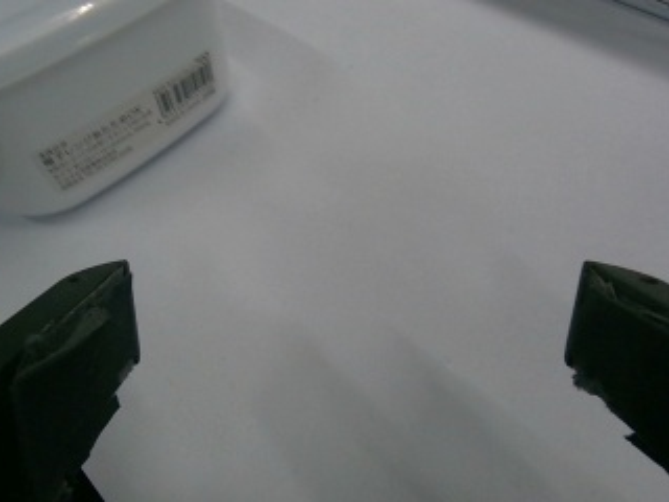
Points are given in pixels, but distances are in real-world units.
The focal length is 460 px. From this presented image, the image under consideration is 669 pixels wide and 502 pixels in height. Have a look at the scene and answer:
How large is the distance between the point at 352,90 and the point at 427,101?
1.28 inches

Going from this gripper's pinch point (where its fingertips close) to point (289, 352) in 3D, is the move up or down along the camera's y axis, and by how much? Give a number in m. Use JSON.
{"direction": "down", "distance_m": 0.024}

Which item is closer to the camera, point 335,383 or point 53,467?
point 53,467

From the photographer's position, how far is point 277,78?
202mm

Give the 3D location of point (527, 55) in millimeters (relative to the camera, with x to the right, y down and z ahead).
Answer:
(88, -90, 212)

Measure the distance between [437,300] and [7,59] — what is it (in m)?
0.138

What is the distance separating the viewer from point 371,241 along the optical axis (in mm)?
157

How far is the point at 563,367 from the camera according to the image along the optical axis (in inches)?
5.34

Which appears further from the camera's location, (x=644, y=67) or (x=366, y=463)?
(x=644, y=67)

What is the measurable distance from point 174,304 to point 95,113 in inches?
2.58

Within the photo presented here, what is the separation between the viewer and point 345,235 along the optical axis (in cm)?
15.9

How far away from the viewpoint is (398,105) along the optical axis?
193 millimetres

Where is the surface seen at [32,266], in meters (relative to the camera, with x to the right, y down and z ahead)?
(-0.103, 0.005, 0.149)

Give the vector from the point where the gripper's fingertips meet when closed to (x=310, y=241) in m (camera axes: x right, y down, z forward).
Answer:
(-0.011, -0.010, 0.044)

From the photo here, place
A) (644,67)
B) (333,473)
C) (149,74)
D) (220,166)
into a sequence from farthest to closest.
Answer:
(644,67), (220,166), (149,74), (333,473)

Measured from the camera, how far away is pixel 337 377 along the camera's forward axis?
0.133 metres

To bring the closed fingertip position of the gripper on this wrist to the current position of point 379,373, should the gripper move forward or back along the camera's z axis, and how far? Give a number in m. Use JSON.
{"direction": "forward", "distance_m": 0.021}

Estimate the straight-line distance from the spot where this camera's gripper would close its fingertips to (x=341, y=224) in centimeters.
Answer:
5.1

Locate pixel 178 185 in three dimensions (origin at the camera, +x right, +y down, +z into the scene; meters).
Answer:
(-0.059, -0.025, 0.169)

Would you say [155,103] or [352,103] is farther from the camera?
[352,103]

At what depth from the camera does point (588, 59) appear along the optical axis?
0.689ft

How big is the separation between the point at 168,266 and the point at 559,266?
130 mm

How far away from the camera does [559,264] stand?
154 millimetres

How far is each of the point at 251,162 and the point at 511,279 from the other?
0.103 m

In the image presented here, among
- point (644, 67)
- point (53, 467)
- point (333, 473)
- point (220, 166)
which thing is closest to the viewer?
point (53, 467)

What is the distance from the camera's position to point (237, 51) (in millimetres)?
211
